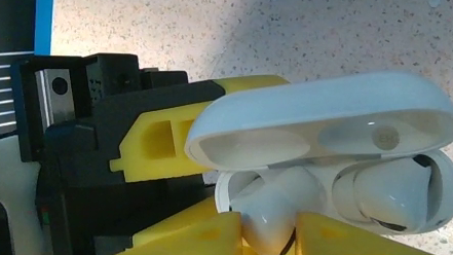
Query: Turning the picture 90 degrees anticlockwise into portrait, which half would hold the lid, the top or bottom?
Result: Top.
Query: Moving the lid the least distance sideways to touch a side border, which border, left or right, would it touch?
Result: Right.
